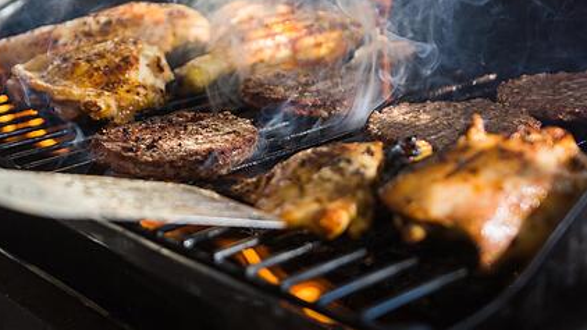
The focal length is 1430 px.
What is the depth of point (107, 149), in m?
0.875
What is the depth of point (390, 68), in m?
1.008
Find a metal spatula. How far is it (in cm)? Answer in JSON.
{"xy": [43, 184], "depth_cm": 69.5}
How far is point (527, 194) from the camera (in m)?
0.726
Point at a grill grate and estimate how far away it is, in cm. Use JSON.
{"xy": [255, 256], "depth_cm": 77.9}
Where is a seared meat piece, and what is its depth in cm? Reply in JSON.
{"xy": [91, 29], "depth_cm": 108.2}
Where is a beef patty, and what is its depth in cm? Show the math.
Location: (444, 120)
Edge pixels: (365, 126), (534, 119)
Span in the image = √((534 - 365)² + (126 - 119)²) = 169 px
Physical span ≈ 10.6 cm
Depth = focal length · physical span / span in the image = 1430 · 10.6 / 169 = 89.7 cm
